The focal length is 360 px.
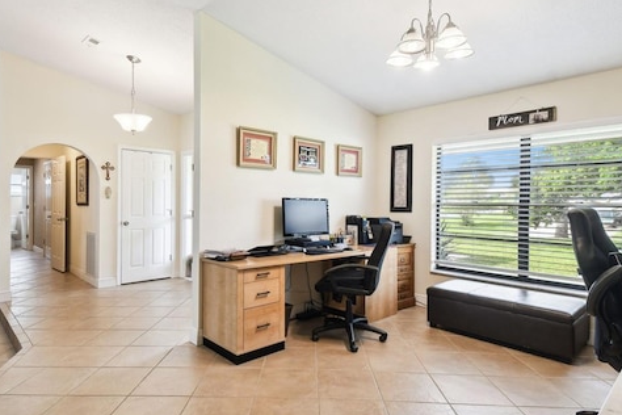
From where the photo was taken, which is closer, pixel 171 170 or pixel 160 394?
pixel 160 394

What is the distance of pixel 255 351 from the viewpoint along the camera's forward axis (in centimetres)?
281

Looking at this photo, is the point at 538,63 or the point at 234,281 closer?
the point at 234,281

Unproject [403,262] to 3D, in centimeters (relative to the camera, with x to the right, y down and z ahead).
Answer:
(108, 64, 430)

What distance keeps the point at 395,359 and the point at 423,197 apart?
6.91 feet

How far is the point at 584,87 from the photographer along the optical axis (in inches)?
129

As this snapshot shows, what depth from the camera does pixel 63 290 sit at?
15.7ft

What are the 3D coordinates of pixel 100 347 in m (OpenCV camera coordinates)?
(-1.77, 1.17, 2.97)

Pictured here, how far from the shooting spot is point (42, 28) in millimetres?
3497

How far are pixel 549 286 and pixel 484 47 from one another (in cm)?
230

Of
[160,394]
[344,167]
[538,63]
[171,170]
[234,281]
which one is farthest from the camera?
[171,170]

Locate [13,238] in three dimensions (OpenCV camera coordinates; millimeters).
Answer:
(-7654, 789, 9051)

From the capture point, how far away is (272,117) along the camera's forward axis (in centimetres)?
360

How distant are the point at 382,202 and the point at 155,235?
136 inches

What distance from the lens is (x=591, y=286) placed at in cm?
187

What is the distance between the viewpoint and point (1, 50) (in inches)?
158

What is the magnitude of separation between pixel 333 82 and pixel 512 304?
2797 millimetres

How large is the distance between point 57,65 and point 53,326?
3.12 meters

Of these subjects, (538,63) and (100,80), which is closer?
(538,63)

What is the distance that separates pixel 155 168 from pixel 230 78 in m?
2.88

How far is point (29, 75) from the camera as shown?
169 inches

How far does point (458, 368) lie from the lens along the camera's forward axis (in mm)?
2738

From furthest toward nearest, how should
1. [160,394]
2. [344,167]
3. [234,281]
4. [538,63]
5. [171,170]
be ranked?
1. [171,170]
2. [344,167]
3. [538,63]
4. [234,281]
5. [160,394]
